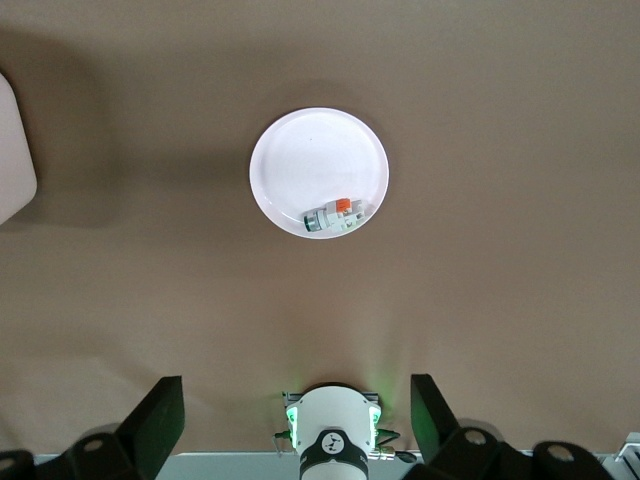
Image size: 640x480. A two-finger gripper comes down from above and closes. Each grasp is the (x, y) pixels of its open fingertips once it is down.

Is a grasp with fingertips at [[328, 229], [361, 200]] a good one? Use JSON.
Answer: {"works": false, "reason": "too_narrow"}

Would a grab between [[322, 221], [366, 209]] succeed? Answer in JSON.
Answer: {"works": false, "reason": "too_narrow"}

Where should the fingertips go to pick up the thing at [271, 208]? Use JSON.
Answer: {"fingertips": [[325, 241], [328, 193]]}

